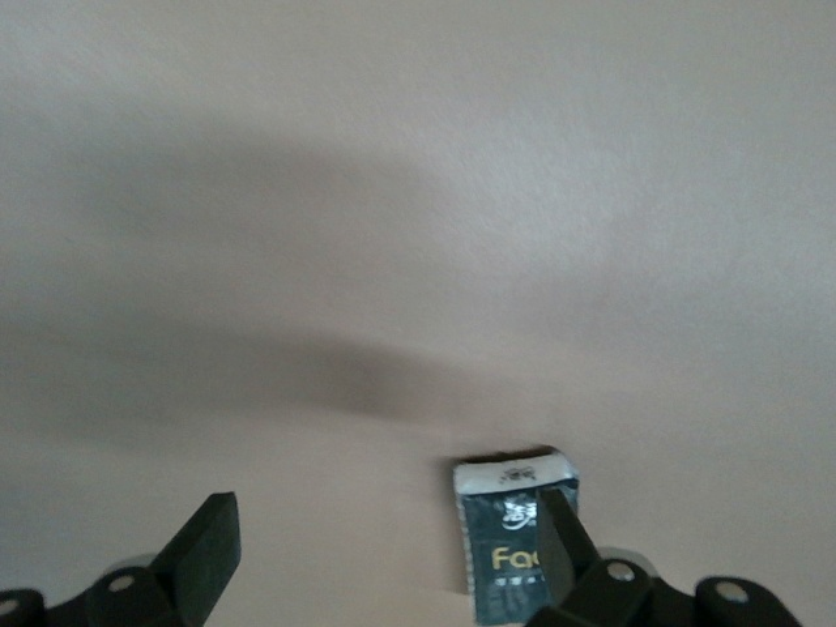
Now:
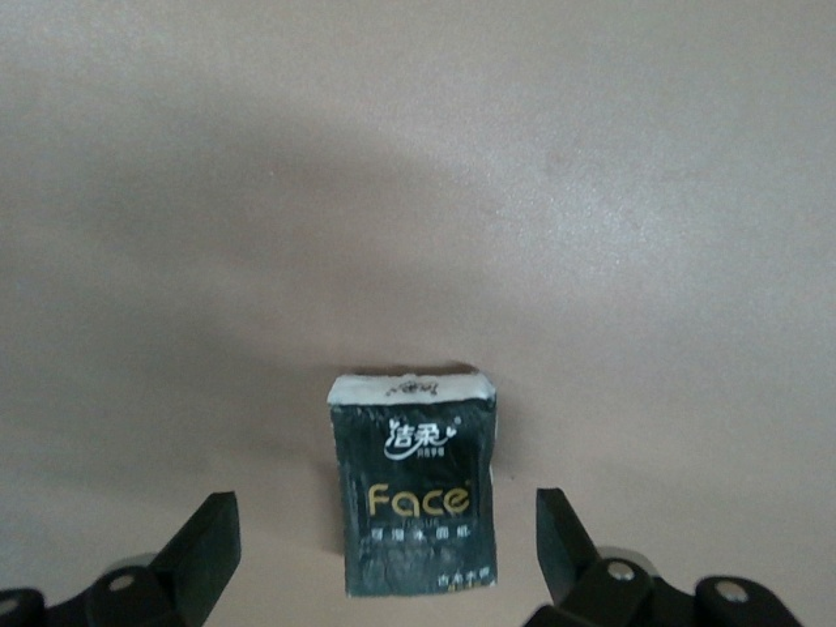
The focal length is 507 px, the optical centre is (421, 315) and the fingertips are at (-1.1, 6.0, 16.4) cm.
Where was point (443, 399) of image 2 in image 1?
[541, 482]
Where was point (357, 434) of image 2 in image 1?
[482, 513]
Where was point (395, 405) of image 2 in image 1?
[508, 491]
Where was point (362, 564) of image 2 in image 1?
[488, 603]
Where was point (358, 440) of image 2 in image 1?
[484, 518]
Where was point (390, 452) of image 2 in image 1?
[508, 525]
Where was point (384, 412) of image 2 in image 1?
[501, 497]
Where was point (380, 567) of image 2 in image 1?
[502, 604]
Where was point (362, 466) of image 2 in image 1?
[488, 536]
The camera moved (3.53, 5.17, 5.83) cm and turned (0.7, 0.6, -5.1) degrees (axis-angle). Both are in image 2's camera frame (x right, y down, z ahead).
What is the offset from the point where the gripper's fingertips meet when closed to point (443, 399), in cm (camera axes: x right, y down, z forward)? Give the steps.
In image 1: (541, 482)
Lens distortion: small
Without the rotation = (541, 482) rotated by (-0.7, -0.6, 5.1) degrees = (520, 498)
Disparity in y = 498 - 399 = 99 px
Pixels from centre = 498 - 315 = 183 px
Depth = (focal length * move down - pixels from centre * move ahead) / disparity = (507 * 5.17 - 183 * 5.83) / 99 = (2621.19 - 1066.89) / 99 = 1554.3 / 99 = 15.7 cm
Right of the camera = (x - centre x) * depth / focal length = (443 - 421) * 15.7 / 507 = 0.7 cm
Down from the camera = (y - centre y) * depth / focal length = (399 - 315) * 15.7 / 507 = 2.6 cm
Offset = (right, down, depth) - fingertips = (0.7, 2.6, 15.7) - (-1.1, 6.0, 16.4) = (1.8, -3.4, -0.7) cm
If I closed now, would that point be between the fingertips? no
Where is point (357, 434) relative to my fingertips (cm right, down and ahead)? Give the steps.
In image 1: (482, 513)
Lens distortion: small
Without the rotation = (482, 513) rotated by (-0.7, -0.6, 5.1) degrees = (459, 524)
Disparity in x = 459 - 357 = 102 px
Pixels from centre = 459 - 421 = 38 px
Depth = (focal length * move right - pixels from centre * move ahead) / disparity = (507 * 3.53 - 38 * 5.83) / 102 = (1789.71 - 221.54) / 102 = 1568.17 / 102 = 15.4 cm
Right of the camera = (x - centre x) * depth / focal length = (357 - 421) * 15.4 / 507 = -1.9 cm
Down from the camera = (y - centre y) * depth / focal length = (434 - 315) * 15.4 / 507 = 3.6 cm
Offset = (right, down, depth) - fingertips = (-1.9, 3.6, 15.4) - (-1.1, 6.0, 16.4) = (-0.8, -2.4, -1.0) cm
If I closed now, would that point be between the fingertips? no
